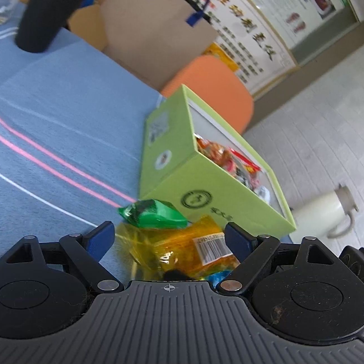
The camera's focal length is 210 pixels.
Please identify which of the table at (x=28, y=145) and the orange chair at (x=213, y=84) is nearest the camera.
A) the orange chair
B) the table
B) the table
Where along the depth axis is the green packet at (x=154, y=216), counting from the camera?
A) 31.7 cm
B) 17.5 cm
B) 17.5 cm
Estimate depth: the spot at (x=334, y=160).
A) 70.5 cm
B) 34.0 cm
A) 70.5 cm
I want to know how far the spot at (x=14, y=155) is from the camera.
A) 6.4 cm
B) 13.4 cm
B) 13.4 cm
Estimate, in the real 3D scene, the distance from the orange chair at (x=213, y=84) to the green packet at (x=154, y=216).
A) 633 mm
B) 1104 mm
A) 633 mm
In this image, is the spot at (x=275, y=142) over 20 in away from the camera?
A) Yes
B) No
A) Yes
